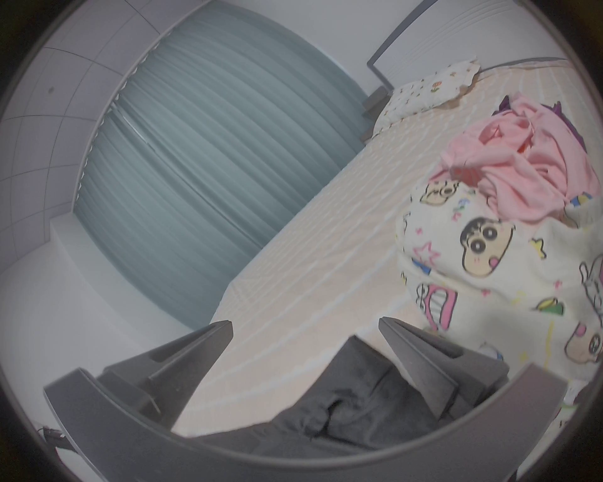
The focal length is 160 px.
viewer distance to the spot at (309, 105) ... 111.3 centimetres
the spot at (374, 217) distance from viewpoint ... 33.8 centimetres
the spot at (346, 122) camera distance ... 119.2 centimetres
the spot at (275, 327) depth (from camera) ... 33.2 centimetres
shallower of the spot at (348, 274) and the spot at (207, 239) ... the spot at (348, 274)
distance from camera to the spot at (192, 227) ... 135.3 centimetres
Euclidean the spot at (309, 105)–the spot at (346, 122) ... 35.1 centimetres
